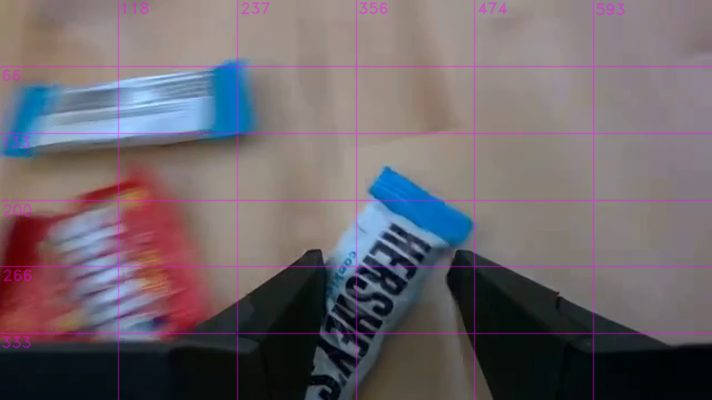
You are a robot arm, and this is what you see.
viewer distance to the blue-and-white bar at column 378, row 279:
99 millimeters
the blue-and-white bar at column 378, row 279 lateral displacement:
Left: 5 millimeters
